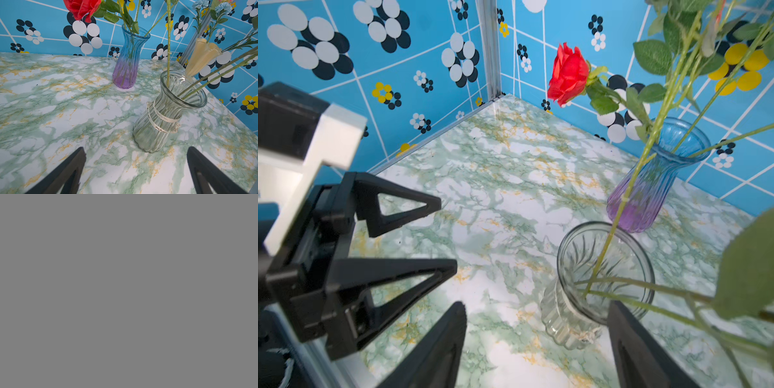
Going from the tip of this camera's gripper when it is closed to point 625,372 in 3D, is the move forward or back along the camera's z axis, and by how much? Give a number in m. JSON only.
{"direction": "back", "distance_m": 0.027}

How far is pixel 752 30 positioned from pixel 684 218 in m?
0.366

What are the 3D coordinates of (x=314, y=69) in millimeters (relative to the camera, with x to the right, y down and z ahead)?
(-381, -220, 436)

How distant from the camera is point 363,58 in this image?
0.485 m

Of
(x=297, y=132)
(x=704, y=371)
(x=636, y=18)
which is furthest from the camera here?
(x=636, y=18)

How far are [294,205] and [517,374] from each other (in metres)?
0.347

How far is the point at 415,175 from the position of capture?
571mm

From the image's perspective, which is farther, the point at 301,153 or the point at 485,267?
the point at 485,267

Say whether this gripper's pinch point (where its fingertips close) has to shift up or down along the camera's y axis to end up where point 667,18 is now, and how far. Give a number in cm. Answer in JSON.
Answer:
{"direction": "up", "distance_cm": 19.9}

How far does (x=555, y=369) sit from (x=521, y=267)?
6.30 inches

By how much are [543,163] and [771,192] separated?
539mm

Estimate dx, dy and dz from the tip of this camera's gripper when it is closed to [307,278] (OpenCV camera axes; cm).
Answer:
(-14.6, 0.3, 5.9)

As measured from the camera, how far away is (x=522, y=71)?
28.34 inches

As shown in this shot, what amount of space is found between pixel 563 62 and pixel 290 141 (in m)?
0.272

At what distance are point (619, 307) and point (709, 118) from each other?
0.581 metres

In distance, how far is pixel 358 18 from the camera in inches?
17.56

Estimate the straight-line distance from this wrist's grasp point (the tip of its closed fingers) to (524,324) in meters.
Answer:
0.325

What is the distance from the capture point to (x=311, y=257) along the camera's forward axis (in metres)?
0.163

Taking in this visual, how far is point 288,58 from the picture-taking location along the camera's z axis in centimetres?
40.5

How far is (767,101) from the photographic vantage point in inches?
14.90

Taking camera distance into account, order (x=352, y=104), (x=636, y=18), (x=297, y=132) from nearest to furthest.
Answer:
(x=297, y=132)
(x=636, y=18)
(x=352, y=104)

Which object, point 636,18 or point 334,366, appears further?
point 636,18

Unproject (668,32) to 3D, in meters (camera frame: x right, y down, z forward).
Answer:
(0.143, -0.141, 0.188)

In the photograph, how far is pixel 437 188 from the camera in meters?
0.547

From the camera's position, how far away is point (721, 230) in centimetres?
49.4

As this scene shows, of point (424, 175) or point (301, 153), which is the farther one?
point (424, 175)

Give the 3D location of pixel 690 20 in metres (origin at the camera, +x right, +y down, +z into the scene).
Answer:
(0.152, -0.141, 0.175)
